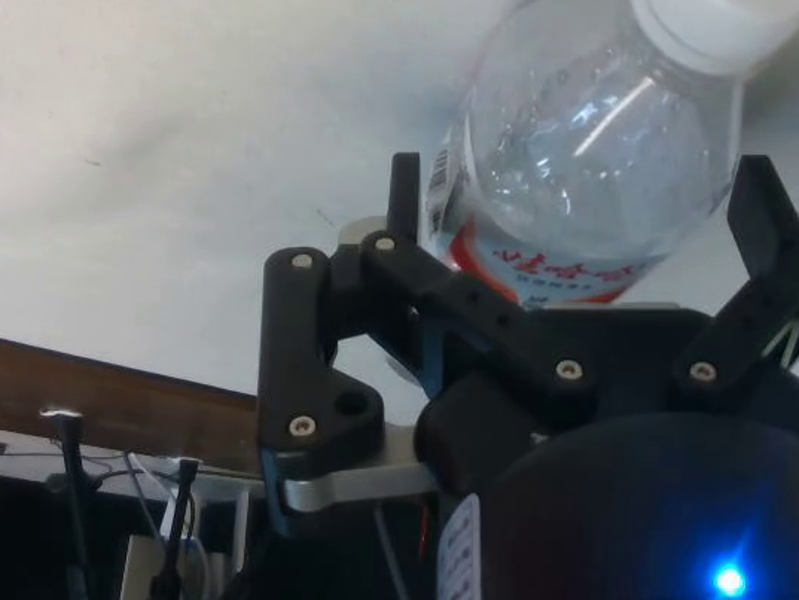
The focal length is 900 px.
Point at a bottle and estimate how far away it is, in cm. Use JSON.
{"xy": [589, 151], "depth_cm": 19.4}
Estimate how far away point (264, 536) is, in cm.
106.7
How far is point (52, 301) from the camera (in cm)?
47.3
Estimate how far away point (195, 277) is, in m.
0.42
